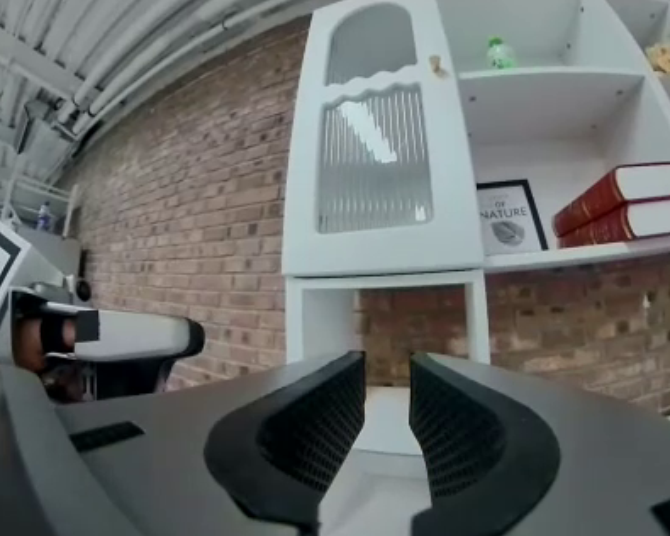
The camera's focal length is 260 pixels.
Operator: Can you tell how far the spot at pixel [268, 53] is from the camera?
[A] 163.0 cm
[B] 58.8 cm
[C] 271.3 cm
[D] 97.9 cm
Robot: D
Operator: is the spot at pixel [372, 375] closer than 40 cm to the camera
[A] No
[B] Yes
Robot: A
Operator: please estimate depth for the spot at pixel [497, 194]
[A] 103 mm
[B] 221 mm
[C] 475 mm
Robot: C
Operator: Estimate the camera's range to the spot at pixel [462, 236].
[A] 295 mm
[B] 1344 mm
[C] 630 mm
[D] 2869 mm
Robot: A
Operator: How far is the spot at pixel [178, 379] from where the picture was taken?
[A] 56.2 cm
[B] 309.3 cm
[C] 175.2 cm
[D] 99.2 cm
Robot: D
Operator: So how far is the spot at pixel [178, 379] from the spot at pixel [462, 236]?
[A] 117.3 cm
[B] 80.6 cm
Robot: A
